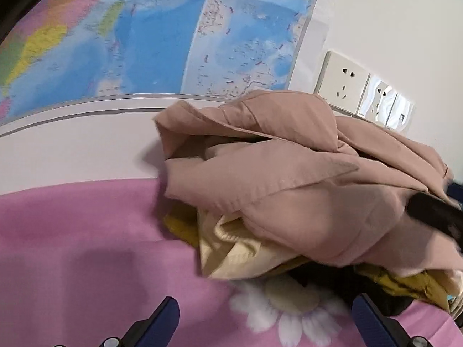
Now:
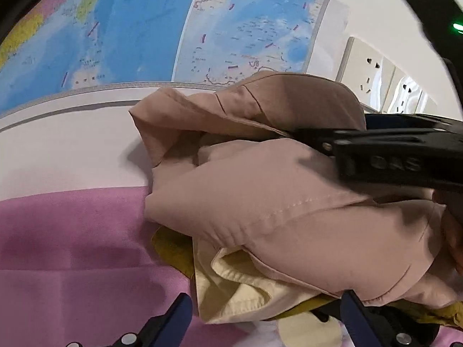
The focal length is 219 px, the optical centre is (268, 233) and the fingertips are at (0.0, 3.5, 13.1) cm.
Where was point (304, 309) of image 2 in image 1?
[286, 269]
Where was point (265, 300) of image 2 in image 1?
[254, 253]
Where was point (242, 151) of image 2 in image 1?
[241, 148]
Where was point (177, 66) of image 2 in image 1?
[186, 81]
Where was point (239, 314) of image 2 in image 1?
[235, 266]
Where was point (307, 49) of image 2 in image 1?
[290, 64]
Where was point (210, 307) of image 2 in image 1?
[211, 263]
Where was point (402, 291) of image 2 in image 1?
[359, 252]
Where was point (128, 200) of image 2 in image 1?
[143, 189]
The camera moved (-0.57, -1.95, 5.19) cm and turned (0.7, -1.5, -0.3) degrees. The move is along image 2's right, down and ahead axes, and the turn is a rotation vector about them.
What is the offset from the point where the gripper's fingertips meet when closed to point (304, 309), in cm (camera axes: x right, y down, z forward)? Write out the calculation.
Same point in image 1: (286, 269)
Lens distortion: too large to triangulate
Estimated depth ~ 14.7 cm
Right of the camera ~ 2.6 cm
Down from the camera ~ 5.4 cm
Offset = (right, down, depth) - fingertips = (2.6, 5.4, 14.7) - (0.0, 3.5, 13.1) = (2.6, 1.9, 1.6) cm
Between the fingers? no
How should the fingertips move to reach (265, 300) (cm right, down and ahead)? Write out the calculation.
Same point in image 1: (254, 253)
Lens distortion: small
With the camera's turn undone = (254, 253) rotated by (-0.7, 1.5, 0.3) degrees = (260, 256)
Shift in y = 256 - 300 = -44 px
Pixels from centre = 256 - 233 = 23 px
Depth = (focal length * move down - pixels from centre * move ahead) / shift = (219 * (-1.95) - 23 * 5.19) / (-44) = (-427.05 - 119.37) / (-44) = -546.42 / (-44) = 12.4 cm
Right of the camera = (x - centre x) * depth / focal length = (265 - 268) * 12.4 / 219 = -0.2 cm
Down from the camera = (y - centre y) * depth / focal length = (300 - 233) * 12.4 / 219 = 3.8 cm
Offset = (right, down, depth) - fingertips = (-0.2, 3.8, 12.4) - (0.0, 3.5, 13.1) = (-0.2, 0.3, -0.7) cm
Between the fingers? yes
